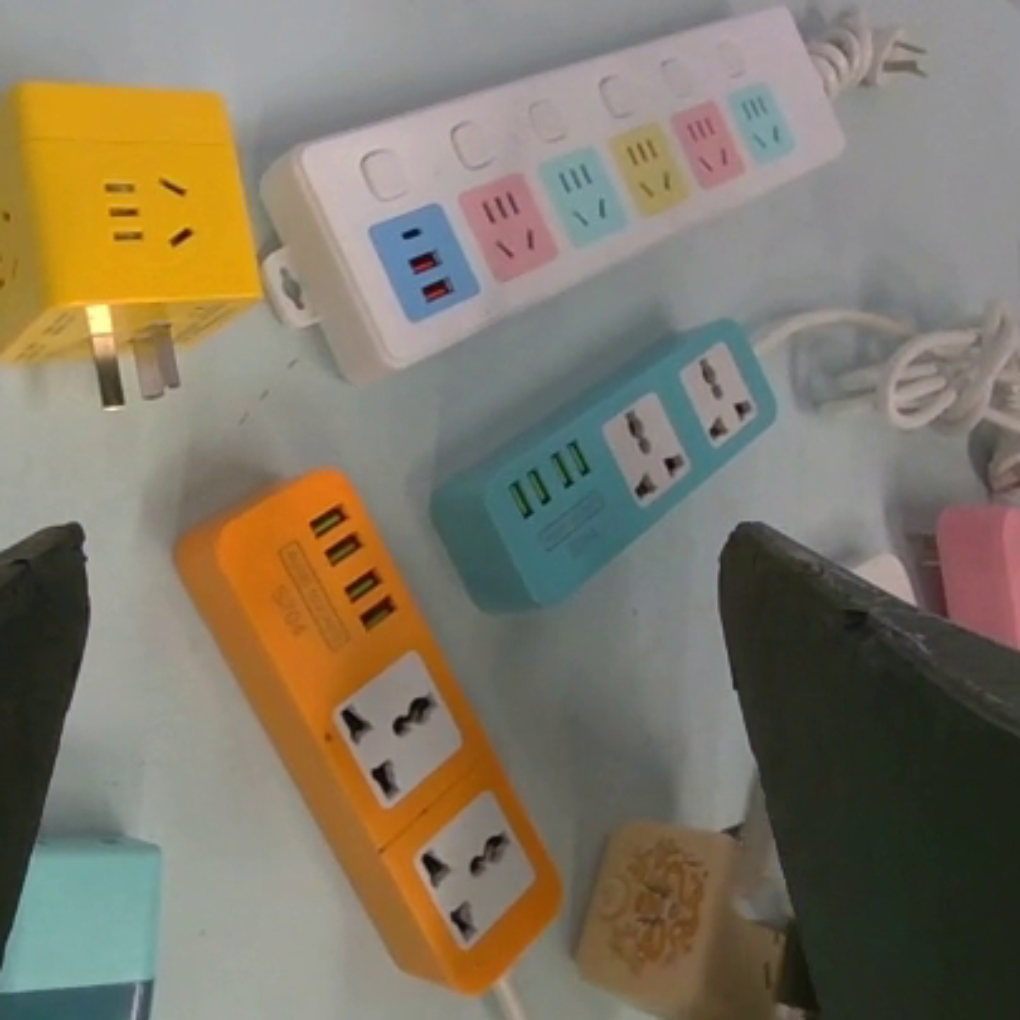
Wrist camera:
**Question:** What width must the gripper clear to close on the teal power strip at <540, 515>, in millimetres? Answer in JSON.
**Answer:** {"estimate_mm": 53}

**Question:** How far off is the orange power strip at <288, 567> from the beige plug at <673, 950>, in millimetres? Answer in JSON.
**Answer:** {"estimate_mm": 177}

